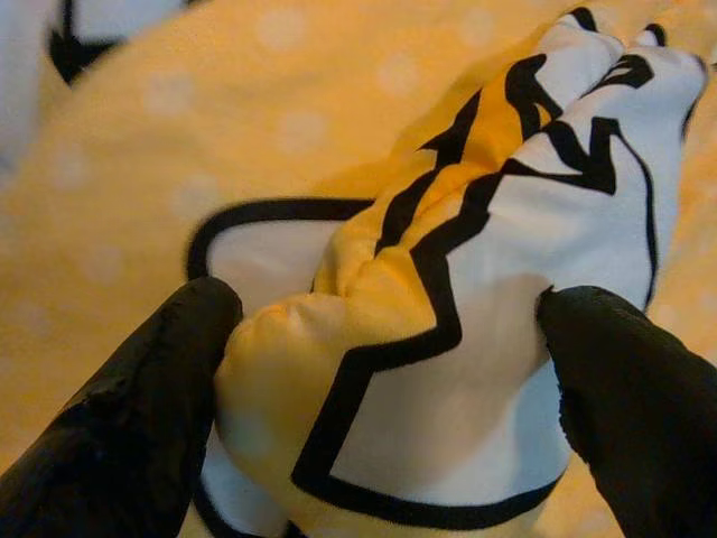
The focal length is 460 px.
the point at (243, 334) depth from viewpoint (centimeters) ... 9
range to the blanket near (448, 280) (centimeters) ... 9
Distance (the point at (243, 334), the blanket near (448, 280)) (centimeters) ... 4
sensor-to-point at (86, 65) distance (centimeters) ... 11
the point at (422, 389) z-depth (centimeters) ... 9
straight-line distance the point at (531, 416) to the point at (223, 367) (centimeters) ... 7
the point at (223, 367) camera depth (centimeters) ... 8
